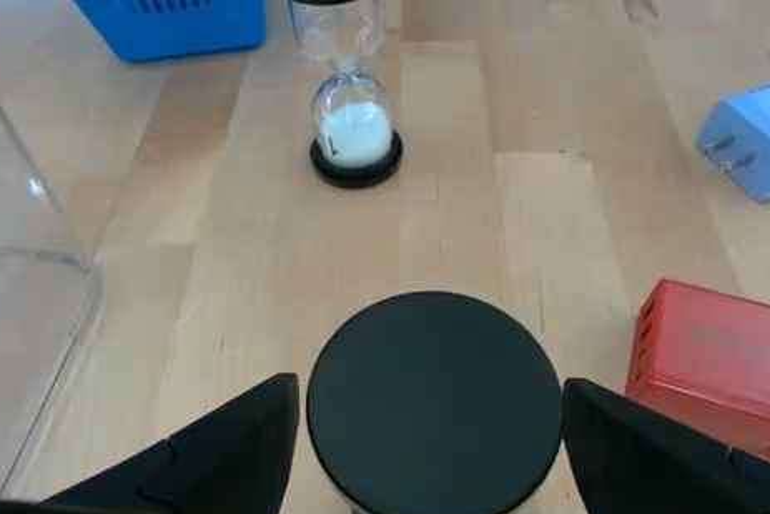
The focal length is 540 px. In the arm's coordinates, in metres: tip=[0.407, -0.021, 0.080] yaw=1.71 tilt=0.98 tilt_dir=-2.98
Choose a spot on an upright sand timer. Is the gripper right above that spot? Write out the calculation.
Upright sand timer: pixel (434, 423)
Going straight down, the gripper lands at: (427, 398)
Offset right in the picture ≈ 0.001 m
Offset up in the picture ≈ -0.008 m
Picture right, in the arm's axes = (cos(yaw), sin(yaw)) = (cos(1.71), sin(1.71)) = (-0.139, 0.990)
Picture up, in the arm's axes = (-sin(yaw), cos(yaw)) = (-0.990, -0.139)
Move = offset right × picture right + offset up × picture up = 0.001 × (-0.139, 0.990) + (-0.008) × (-0.990, -0.139) = (0.008, 0.002) m
Goal = tip + move = (0.407, -0.021) + (0.008, 0.002) = (0.415, -0.019) m
Length of the move = √(0.008² + 0.002²) = 0.008 m
Lined up (within 0.02 m)? 0.008 < 0.02, so yes
